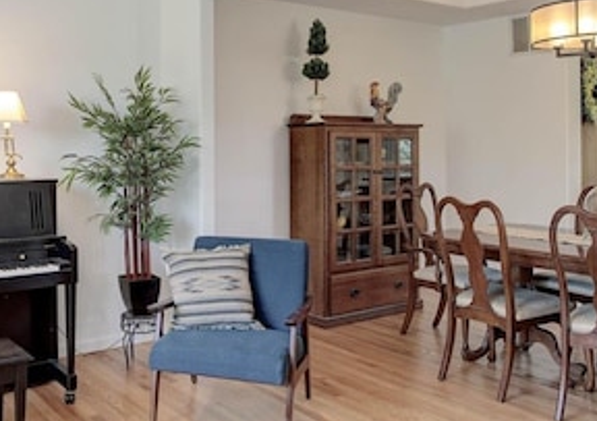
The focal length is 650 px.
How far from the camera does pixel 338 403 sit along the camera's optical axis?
135 inches

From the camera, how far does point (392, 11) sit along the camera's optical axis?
5.80 metres

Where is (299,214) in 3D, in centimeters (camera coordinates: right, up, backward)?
(-2, -3, -521)

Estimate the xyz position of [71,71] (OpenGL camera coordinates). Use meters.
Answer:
(-1.40, 0.86, -3.81)

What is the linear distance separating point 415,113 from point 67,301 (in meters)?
4.15

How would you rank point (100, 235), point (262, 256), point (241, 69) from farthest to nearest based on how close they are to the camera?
point (241, 69), point (100, 235), point (262, 256)

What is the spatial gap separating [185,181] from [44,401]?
5.32 ft

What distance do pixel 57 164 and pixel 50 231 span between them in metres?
0.62

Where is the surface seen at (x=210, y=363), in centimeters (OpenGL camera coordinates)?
(-39, -67, -284)

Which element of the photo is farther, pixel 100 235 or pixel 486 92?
pixel 486 92

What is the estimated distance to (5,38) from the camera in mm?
3514

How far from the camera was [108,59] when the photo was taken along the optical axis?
3972 mm

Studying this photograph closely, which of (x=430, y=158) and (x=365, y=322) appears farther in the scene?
(x=430, y=158)

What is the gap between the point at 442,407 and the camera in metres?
3.47

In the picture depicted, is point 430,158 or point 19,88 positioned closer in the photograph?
point 19,88

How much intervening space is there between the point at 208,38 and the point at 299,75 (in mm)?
1464

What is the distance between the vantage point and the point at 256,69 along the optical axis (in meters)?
5.12

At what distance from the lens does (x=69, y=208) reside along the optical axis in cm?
385

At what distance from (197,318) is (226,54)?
8.07 feet

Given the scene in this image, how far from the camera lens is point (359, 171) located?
5.21 metres

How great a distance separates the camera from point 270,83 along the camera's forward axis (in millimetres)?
5223

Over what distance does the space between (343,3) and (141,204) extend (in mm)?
2618

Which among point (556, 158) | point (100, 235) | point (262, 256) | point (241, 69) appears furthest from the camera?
point (556, 158)
